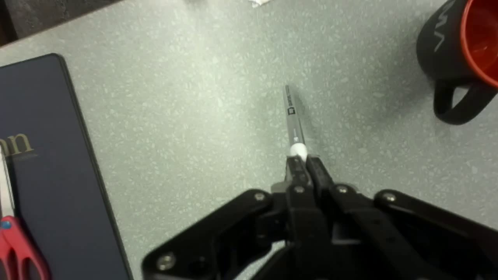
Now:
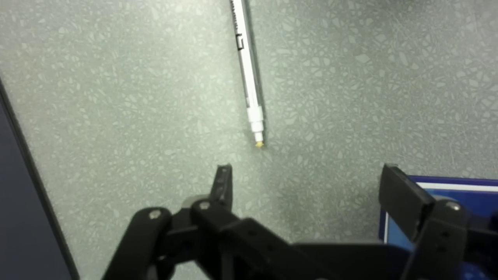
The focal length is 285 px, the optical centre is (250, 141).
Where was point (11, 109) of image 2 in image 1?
[94, 156]
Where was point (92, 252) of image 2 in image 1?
hidden
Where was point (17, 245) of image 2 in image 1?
[86, 259]
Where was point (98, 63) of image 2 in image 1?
[171, 130]
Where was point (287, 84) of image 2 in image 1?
hidden
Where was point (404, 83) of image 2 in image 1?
[388, 169]
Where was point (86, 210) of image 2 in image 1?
[148, 236]
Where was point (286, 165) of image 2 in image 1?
hidden
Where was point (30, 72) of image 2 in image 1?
[115, 130]
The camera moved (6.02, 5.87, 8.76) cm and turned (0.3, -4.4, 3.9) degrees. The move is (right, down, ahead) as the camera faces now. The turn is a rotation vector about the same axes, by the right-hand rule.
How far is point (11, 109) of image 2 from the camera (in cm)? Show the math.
In image 1: (94, 156)
Lens distortion: small
Without the rotation = (94, 156) rotated by (-0.3, 4.4, -3.9) degrees = (123, 166)
Parallax in x = 123 - 11 = 112 px
Pixels from centre = 123 - 250 = -127 px
Depth = (focal length · move right - pixels from centre · move ahead) / parallax = (285 · 6.02 - (-127) · 8.76) / 112 = (1715.7 - (-1112.52)) / 112 = 2828.22 / 112 = 25.3 cm
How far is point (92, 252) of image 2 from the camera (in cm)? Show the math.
In image 1: hidden, so can't triangulate
Estimated depth ≈ 26.3 cm
